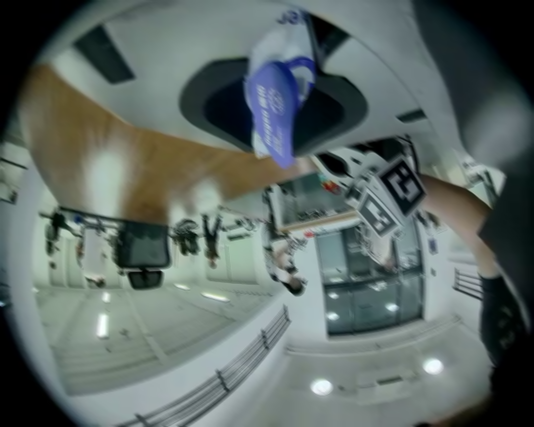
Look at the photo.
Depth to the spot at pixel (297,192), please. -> 8.1 feet.
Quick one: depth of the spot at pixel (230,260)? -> 17.3 feet.
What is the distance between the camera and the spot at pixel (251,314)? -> 7.6 feet.
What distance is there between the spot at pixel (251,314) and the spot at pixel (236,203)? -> 8.2 feet.
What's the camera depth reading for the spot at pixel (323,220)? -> 3.8 feet.
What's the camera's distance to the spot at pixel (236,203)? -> 9.1 feet.
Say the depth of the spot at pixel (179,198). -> 1.1 feet.
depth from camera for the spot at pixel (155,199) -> 1.0 feet.
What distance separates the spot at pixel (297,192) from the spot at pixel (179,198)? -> 7.6 feet.
